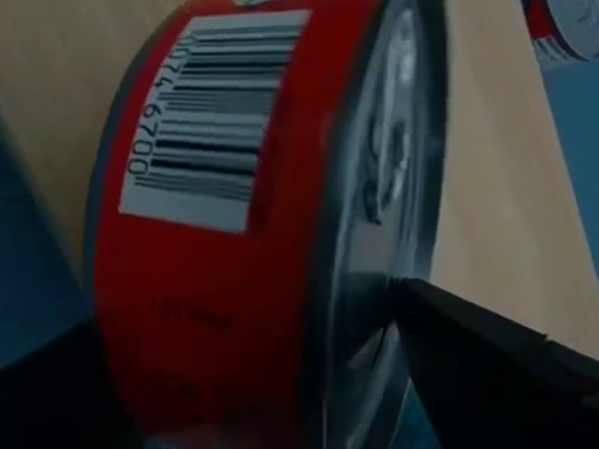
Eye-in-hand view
Of the surface at x=495, y=54 and the surface at x=432, y=413, the more remote from the camera is the surface at x=495, y=54.
Of the surface at x=521, y=39 and the surface at x=237, y=95, the more remote from the camera is the surface at x=521, y=39.
The Euclidean distance from the surface at x=269, y=327 to the surface at x=367, y=80 measures 3.4 centimeters.
The surface at x=367, y=80 is at a depth of 6.4 centimeters.
The depth at the surface at x=187, y=279 is 6.5 centimeters.
Seen from the camera, the surface at x=269, y=327 lies at a depth of 6.3 centimeters.
The real-world distance between the surface at x=432, y=413 and the surface at x=187, y=279 is approximately 5.7 centimeters.
